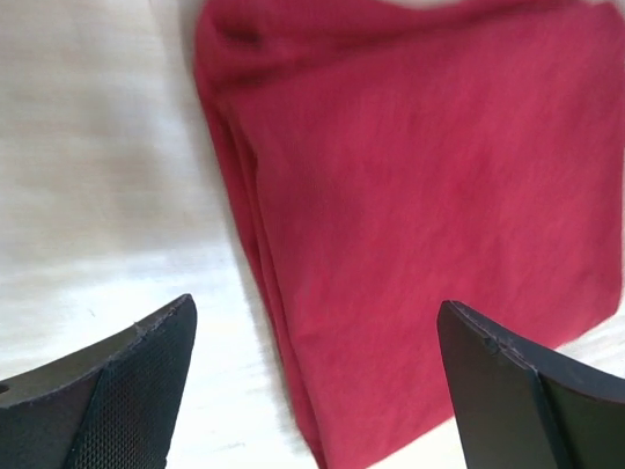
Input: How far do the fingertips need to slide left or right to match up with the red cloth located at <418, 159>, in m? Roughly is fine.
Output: 0.04 m to the right, more or less.
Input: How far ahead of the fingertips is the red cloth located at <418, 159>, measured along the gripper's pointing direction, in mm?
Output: 78 mm.
